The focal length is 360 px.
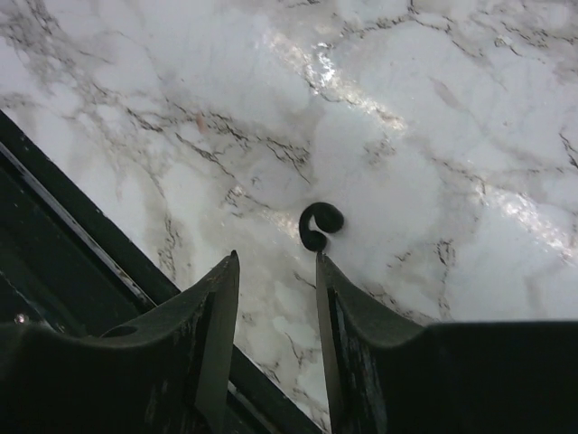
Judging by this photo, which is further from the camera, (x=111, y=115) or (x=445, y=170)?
(x=111, y=115)

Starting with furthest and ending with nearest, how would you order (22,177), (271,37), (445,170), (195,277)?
(22,177)
(195,277)
(271,37)
(445,170)

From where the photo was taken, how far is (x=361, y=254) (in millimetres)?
190

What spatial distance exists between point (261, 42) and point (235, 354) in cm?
18.5

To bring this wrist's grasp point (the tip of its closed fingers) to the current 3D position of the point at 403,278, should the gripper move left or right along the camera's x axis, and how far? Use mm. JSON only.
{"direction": "right", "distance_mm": 64}

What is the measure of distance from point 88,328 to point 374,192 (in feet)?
0.719

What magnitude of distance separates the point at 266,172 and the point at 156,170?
75 millimetres

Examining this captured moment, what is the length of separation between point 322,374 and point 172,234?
12.4cm

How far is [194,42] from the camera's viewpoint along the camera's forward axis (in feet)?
0.692

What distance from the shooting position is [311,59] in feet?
0.627

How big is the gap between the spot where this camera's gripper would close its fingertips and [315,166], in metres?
0.069

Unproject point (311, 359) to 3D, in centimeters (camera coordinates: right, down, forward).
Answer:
(1.1, 8.0, 20.3)

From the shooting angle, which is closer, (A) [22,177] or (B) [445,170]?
(B) [445,170]

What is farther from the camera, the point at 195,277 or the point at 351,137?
the point at 195,277

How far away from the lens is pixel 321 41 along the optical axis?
189 millimetres

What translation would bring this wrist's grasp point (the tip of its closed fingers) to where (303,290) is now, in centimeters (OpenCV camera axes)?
(1.3, 2.1, 5.2)

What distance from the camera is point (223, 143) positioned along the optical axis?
0.210 m

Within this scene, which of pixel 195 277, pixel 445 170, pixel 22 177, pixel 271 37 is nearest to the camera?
pixel 445 170

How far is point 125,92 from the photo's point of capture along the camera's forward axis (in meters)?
0.228

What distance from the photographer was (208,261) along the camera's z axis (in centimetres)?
21.8

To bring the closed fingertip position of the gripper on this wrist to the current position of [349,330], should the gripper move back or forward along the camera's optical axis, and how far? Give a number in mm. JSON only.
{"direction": "back", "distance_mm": 74}

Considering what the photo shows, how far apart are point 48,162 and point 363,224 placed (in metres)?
0.227

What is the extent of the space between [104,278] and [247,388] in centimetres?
12.4

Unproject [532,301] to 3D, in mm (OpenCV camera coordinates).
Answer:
(115, 39, 168)

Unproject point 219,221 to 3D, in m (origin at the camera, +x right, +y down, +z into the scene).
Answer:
(-0.044, 0.001, 0.214)

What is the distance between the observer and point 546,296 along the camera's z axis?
166mm

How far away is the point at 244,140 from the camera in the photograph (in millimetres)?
206
